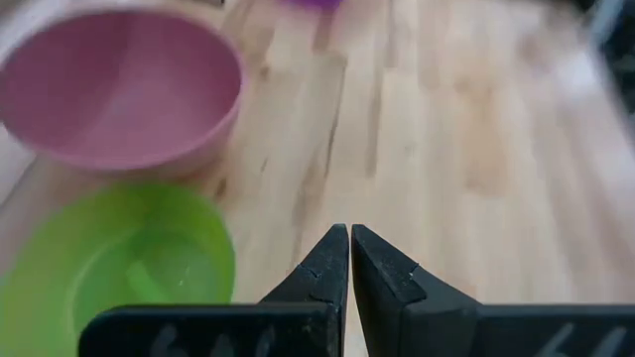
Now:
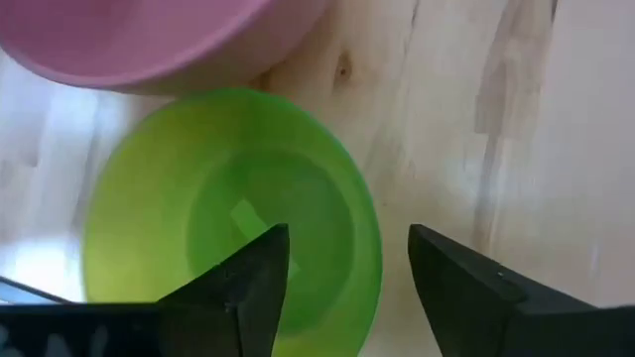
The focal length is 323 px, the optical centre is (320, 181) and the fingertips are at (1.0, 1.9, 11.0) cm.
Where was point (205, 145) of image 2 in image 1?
[121, 217]
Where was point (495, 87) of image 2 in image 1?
[301, 206]
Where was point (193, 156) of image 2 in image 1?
[110, 222]
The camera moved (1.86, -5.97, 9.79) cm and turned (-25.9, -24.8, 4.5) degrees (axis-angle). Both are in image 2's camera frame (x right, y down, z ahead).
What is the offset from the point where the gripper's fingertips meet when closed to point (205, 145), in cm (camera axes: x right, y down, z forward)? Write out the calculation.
Match in image 1: (121, 217)
Lens distortion: small
With the camera's turn undone = (121, 217) rotated by (25.9, 24.8, -4.5) degrees = (276, 79)
Parallax in x = 276 − 205 = 71 px
Pixels from centre = 276 − 320 = -44 px
Depth = (focal length × move right − pixels from centre × move ahead) ÷ parallax = (323 × 1.86 − (-44) × 9.79) ÷ 71 = (600.78 − (-430.76)) ÷ 71 = 1031.54 ÷ 71 = 14.5 cm
Right of the camera = (x − centre x) × depth ÷ focal length = (205 − 320) × 14.5 ÷ 323 = -5.2 cm
Down from the camera = (y − centre y) × depth ÷ focal length = (145 − 181) × 14.5 ÷ 323 = -1.6 cm
From the fingertips = (right, down, depth) − fingertips = (-5.2, -1.6, 14.5) − (1.0, 1.9, 11.0) = (-6.2, -3.5, 3.5) cm
Between the fingers? no
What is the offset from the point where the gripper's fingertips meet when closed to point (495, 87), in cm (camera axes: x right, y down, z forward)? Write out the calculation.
Match in image 1: (301, 206)
Lens distortion: small
With the camera's turn undone = (301, 206) rotated by (25.9, 24.8, -4.5) degrees = (449, 43)
Parallax in x = 449 − 495 = -46 px
Pixels from centre = 449 − 320 = 129 px
Depth = (focal length × move right − pixels from centre × move ahead) ÷ parallax = (323 × 1.86 − 129 × 9.79) ÷ (-46) = (600.78 − 1262.91) ÷ (-46) = -662.13 ÷ (-46) = 14.4 cm
Right of the camera ≈ 8.0 cm
Down from the camera ≈ -4.2 cm
From the fingertips = (right, down, depth) − fingertips = (8.0, -4.2, 14.4) − (1.0, 1.9, 11.0) = (7.0, -6.1, 3.4) cm
Between the fingers? no
